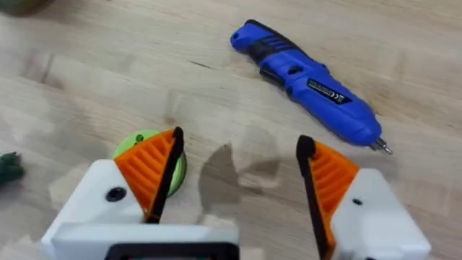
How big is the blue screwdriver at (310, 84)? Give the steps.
Physical size ≈ 21.9 cm
Opposite edges: (240, 28), (386, 145)
Size in pixels = √((386 - 240)² + (145 - 28)²) = 187 px
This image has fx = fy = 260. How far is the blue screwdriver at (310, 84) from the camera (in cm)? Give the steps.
Distance = focal length × physical size / size in pixels = 260 × 21.9 / 187 = 30.4 cm
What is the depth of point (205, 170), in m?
0.328
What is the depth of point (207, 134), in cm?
33.5
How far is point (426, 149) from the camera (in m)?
0.304
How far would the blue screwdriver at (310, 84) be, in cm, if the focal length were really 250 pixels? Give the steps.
Distance = focal length × physical size / size in pixels = 250 × 21.9 / 187 = 29.3 cm
